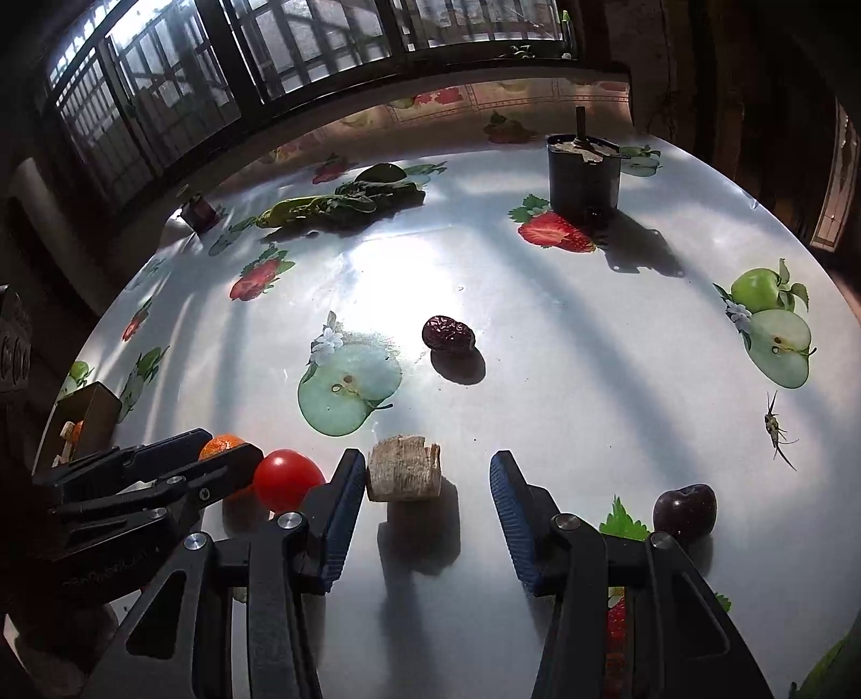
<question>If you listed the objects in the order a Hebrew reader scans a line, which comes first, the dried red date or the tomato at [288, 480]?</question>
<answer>The dried red date</answer>
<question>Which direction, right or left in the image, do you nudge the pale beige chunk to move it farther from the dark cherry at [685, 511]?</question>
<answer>Left</answer>
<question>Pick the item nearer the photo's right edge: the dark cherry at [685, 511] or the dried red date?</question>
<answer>The dark cherry</answer>
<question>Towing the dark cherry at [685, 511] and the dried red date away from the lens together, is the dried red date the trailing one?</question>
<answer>No</answer>
